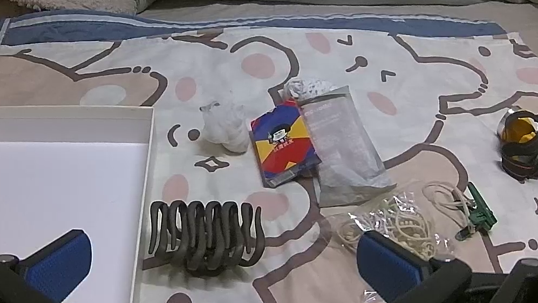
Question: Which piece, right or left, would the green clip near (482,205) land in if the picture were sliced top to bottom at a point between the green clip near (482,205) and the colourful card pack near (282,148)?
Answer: right

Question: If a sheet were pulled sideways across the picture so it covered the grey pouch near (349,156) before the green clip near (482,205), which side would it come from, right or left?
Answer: left

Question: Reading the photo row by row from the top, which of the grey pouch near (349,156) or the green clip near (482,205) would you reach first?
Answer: the grey pouch

